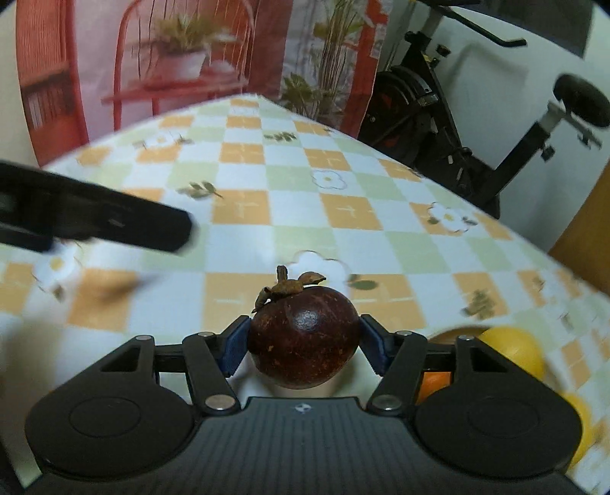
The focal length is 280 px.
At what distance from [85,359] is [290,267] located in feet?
0.56

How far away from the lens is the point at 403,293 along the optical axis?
0.730ft

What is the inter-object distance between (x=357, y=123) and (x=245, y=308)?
108.9 centimetres

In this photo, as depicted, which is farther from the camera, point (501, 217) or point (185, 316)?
point (501, 217)

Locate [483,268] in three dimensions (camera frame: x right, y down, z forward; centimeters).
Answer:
(19.3, 1.8, 26.2)

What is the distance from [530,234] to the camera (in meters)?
0.89

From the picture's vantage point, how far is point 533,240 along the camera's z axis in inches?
34.87

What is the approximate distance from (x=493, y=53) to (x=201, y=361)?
1.37 meters

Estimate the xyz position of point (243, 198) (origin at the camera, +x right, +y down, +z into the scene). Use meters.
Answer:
(-0.060, -0.052, 0.274)

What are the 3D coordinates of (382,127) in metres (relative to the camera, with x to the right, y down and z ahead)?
(0.329, -0.520, 1.085)

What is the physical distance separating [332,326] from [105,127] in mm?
915

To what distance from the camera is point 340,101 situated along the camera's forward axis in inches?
38.34

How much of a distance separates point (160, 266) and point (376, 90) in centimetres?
119.5

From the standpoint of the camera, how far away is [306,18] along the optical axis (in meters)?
0.69

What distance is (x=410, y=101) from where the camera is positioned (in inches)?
36.68

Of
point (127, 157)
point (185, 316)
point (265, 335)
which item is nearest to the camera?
point (265, 335)

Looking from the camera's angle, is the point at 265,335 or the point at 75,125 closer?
the point at 265,335

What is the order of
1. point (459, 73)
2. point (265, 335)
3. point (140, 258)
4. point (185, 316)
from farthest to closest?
point (459, 73)
point (140, 258)
point (185, 316)
point (265, 335)

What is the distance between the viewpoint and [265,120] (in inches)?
16.96

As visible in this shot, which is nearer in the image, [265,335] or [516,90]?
[265,335]

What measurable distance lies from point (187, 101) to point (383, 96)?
0.79m

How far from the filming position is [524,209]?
0.89 meters

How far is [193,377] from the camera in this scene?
65 millimetres
